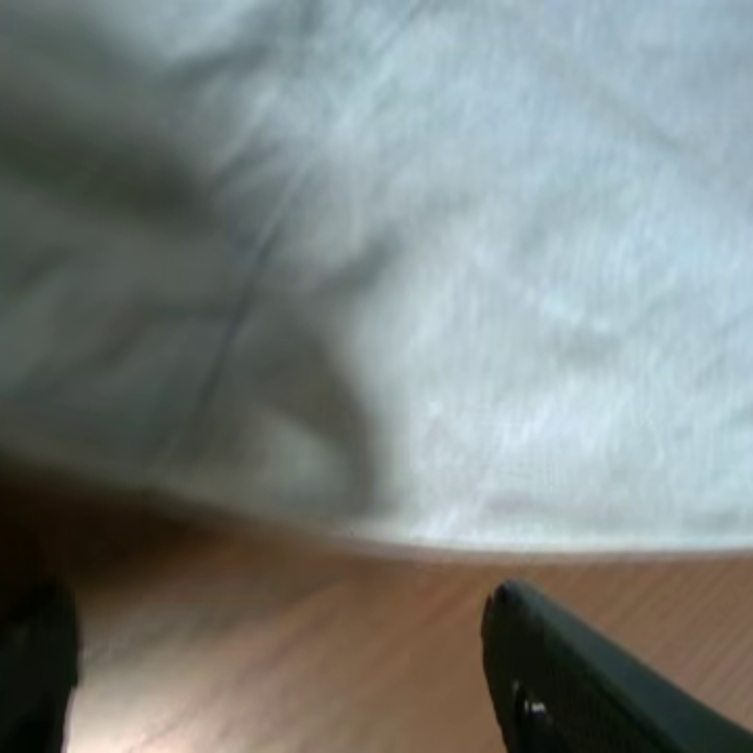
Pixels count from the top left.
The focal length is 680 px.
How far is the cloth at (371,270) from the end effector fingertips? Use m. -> 0.062 metres
